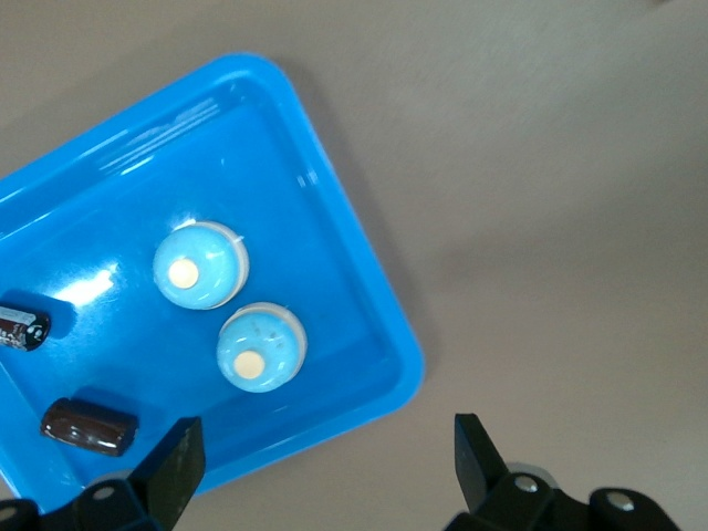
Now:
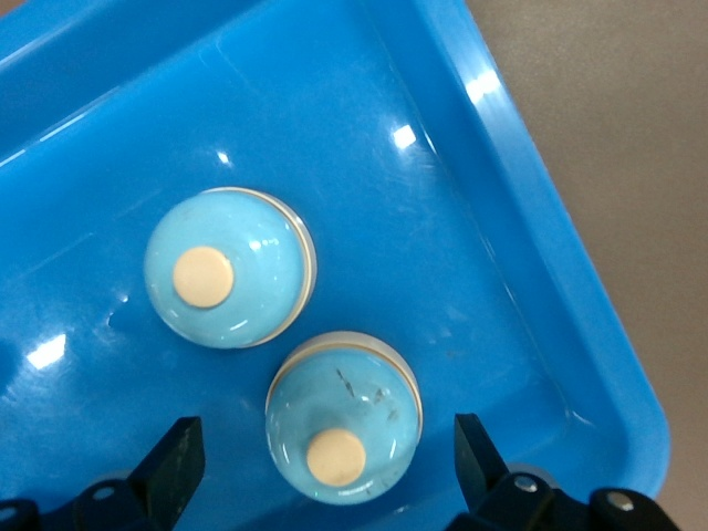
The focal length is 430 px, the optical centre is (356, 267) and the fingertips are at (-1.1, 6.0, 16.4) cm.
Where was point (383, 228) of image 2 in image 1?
[287, 245]
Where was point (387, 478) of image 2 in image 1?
[280, 379]
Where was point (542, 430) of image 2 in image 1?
[373, 360]
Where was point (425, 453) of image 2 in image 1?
[309, 371]
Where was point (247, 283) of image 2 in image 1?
[206, 276]
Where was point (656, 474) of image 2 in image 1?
[416, 383]
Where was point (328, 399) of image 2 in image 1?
[247, 336]
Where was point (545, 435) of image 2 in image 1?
[374, 362]
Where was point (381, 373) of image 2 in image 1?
[276, 324]
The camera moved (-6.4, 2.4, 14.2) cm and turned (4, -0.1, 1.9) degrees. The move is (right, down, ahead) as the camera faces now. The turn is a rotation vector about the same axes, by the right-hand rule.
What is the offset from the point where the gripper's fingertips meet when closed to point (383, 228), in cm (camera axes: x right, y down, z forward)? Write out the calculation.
In image 1: (287, 245)
Lens distortion: small
With the camera's turn undone = (287, 245) rotated by (-4, 0.1, -1.9) degrees = (288, 277)
Parallax in x = 288 − 383 = -95 px
Pixels from centre = 288 − 356 = -68 px
Depth = (focal length × move right − pixels from centre × move ahead) / parallax = (430 × (-6.4) − (-68) × 14.2) / (-95) = (-2752 − (-965.6)) / (-95) = -1786.4 / (-95) = 18.8 cm
Right of the camera = (x − centre x) × depth / focal length = (383 − 356) × 18.8 / 430 = 1.2 cm
Down from the camera = (y − centre y) × depth / focal length = (228 − 267) × 18.8 / 430 = -1.7 cm
Offset = (right, down, depth) − fingertips = (1.2, -1.7, 18.8) − (-1.1, 6.0, 16.4) = (2.3, -7.7, 2.4) cm
Between the fingers? no
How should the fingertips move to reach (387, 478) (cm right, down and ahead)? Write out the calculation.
In image 1: (280, 379)
Lens distortion: small
With the camera's turn undone = (280, 379) rotated by (-4, 0.1, -1.9) degrees = (284, 414)
Parallax in x = 284 − 387 = -103 px
Pixels from centre = 284 − 356 = -72 px
Depth = (focal length × move right − pixels from centre × move ahead) / parallax = (430 × (-6.4) − (-72) × 14.2) / (-103) = (-2752 − (-1022.4)) / (-103) = -1729.6 / (-103) = 16.8 cm
Right of the camera = (x − centre x) × depth / focal length = (387 − 356) × 16.8 / 430 = 1.2 cm
Down from the camera = (y − centre y) × depth / focal length = (478 − 267) × 16.8 / 430 = 8.2 cm
Offset = (right, down, depth) − fingertips = (1.2, 8.2, 16.8) − (-1.1, 6.0, 16.4) = (2.3, 2.2, 0.4) cm
Between the fingers? no
